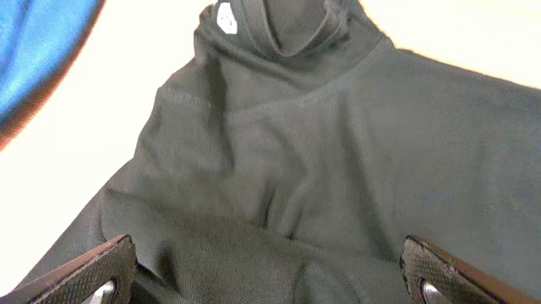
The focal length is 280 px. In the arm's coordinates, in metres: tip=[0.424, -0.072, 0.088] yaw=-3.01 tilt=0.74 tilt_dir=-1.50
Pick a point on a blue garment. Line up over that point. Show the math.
Blue garment: at (44, 24)
Where the gripper would land: (261, 241)
Error right in the picture ≈ -0.166 m
Error up in the picture ≈ 0.153 m
Picture right, in the arm's axes = (cos(yaw), sin(yaw)) = (cos(-3.01), sin(-3.01)) = (-0.991, -0.131)
Picture up, in the arm's axes = (-sin(yaw), cos(yaw)) = (0.131, -0.991)
Move = error right · picture right + error up · picture up = -0.166 · (-0.991, -0.131) + 0.153 · (0.131, -0.991) = (0.185, -0.130) m
New position = tip + move = (0.424, -0.072) + (0.185, -0.130) = (0.609, -0.202) m
Length of the move = √(0.185² + (-0.130)²) = 0.226 m
Already lined up (within 0.02 m)? 0.226 ≥ 0.02, so no
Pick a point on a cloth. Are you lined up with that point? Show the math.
Cloth: at (330, 144)
Where the gripper would land: (261, 241)
Error right in the picture ≈ 0.050 m
Error up in the picture ≈ 0.069 m
Picture right, in the arm's axes = (cos(yaw), sin(yaw)) = (cos(-3.01), sin(-3.01)) = (-0.991, -0.131)
Picture up, in the arm's axes = (-sin(yaw), cos(yaw)) = (0.131, -0.991)
Move = error right · picture right + error up · picture up = 0.050 · (-0.991, -0.131) + 0.069 · (0.131, -0.991) = (-0.041, -0.075) m
New position = tip + move = (0.424, -0.072) + (-0.041, -0.075) = (0.383, -0.147) m
Length of the move = √((-0.041)² + (-0.075)²) = 0.085 m
Lined up (within 0.02 m)? 0.085 ≥ 0.02, so no
